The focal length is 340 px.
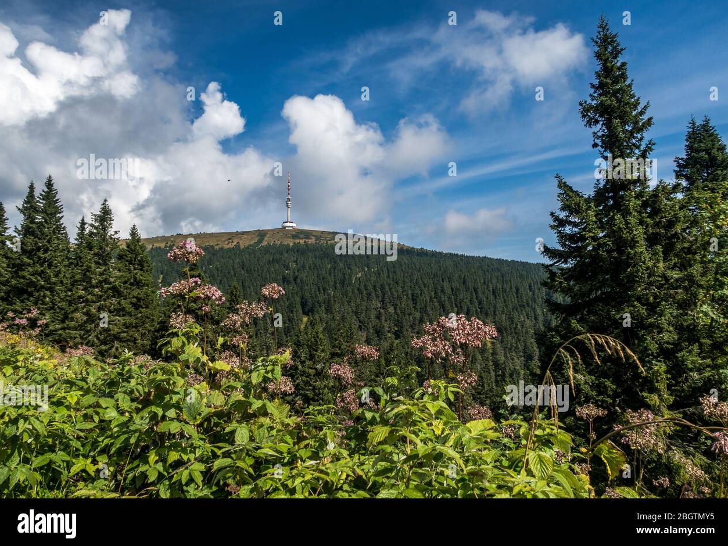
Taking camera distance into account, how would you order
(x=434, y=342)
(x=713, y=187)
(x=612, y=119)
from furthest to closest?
(x=713, y=187), (x=612, y=119), (x=434, y=342)

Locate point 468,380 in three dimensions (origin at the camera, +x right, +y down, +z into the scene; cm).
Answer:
(252, 259, 809)

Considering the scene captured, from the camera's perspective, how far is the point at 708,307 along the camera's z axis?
13.9 m

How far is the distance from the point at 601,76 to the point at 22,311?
2111 inches

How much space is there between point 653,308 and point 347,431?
1556cm

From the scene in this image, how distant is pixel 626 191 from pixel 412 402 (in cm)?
1682

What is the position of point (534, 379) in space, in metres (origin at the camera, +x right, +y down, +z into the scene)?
(8.71, 5.47, 17.14)

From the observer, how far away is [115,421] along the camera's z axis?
9.26ft

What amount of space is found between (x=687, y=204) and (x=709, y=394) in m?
9.01

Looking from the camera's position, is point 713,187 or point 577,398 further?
point 713,187

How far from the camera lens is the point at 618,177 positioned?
47.4 ft

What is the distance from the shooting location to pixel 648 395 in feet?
33.6

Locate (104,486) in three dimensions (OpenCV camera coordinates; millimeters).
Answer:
(-1909, 1571, 2480)

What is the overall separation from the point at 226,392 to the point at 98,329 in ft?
137

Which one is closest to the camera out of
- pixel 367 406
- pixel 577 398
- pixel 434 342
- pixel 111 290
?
pixel 367 406

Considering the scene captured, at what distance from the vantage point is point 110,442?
2.83 m

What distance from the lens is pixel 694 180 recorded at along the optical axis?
27.0 metres

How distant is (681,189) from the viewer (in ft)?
49.0

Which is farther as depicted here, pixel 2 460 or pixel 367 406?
pixel 367 406

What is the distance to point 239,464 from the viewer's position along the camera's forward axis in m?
2.08

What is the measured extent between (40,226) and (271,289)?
47686mm

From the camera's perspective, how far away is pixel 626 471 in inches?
282

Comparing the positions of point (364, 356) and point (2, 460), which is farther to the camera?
point (364, 356)
